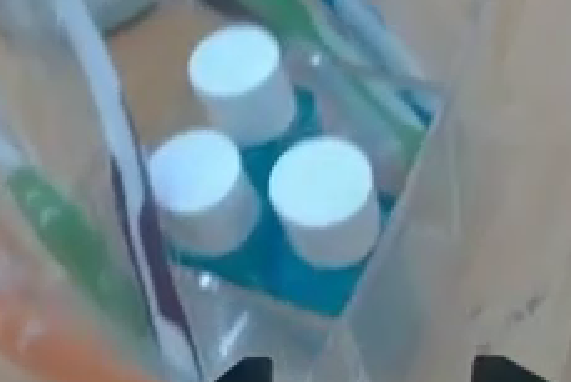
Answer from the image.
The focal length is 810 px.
How wide does the white cylindrical container seen at column 322, row 181 measure?
(A) 5 millimetres (B) 2 millimetres (C) 21 millimetres (D) 10 millimetres
C
From where this photo was taken, how far away is the white cylindrical container seen at column 322, row 181?
(A) 276 millimetres (B) 106 millimetres (C) 171 millimetres
C
